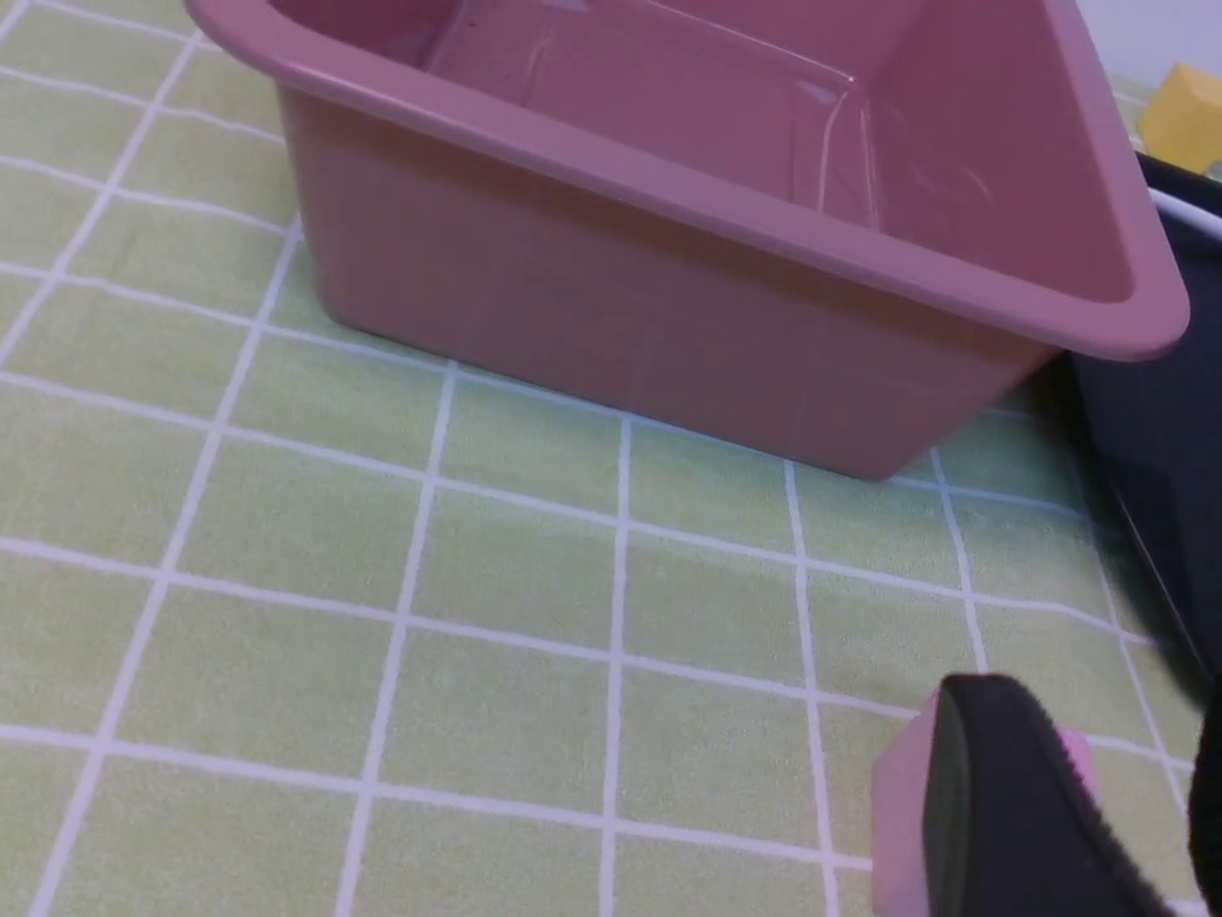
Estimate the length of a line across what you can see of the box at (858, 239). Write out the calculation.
Real size ≈ 20.7 cm
Opposite edges: (307, 239), (1166, 239)
Apparent size = 1166 - 307 = 859 px
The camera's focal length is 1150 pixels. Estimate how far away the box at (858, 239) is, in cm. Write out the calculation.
Depth = focal length · real size / apparent size = 1150 · 20.7 / 859 = 27.7 cm
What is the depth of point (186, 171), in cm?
31.9
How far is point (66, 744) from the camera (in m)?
0.207
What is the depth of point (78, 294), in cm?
27.7
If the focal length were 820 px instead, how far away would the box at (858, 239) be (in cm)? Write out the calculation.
Depth = focal length · real size / apparent size = 820 · 20.7 / 859 = 19.8 cm
